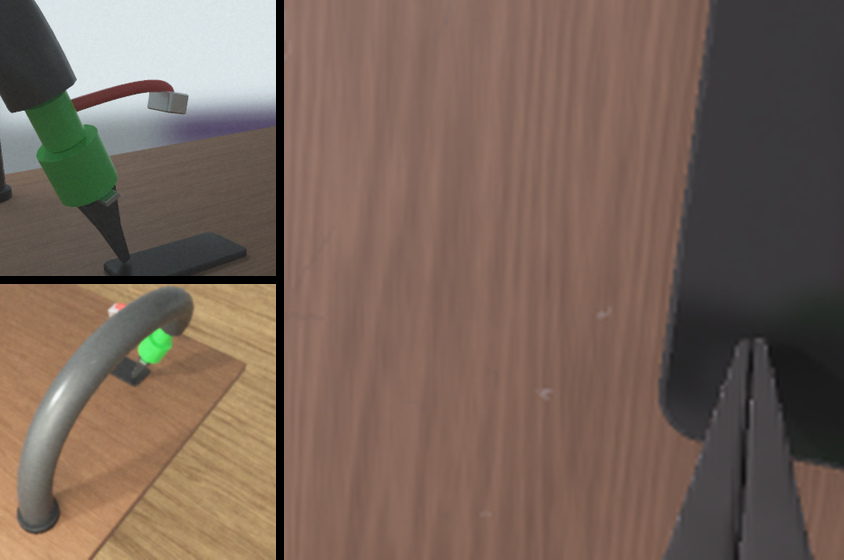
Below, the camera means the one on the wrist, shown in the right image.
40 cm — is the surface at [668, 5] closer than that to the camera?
Yep
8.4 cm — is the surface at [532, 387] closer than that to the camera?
Nope
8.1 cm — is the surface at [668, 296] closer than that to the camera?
Nope
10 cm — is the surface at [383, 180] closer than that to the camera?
Nope
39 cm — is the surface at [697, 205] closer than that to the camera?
Yep
